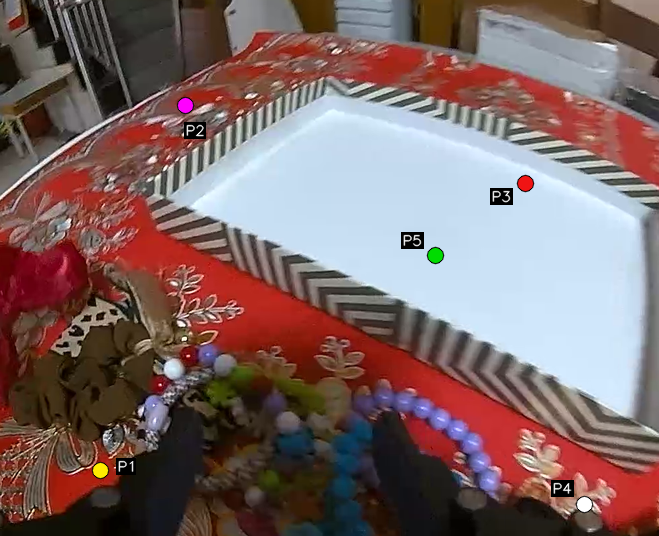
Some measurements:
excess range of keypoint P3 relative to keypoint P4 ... 162 mm
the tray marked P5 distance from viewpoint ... 243 mm
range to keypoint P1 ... 153 mm
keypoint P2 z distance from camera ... 451 mm
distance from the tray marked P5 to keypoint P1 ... 218 mm
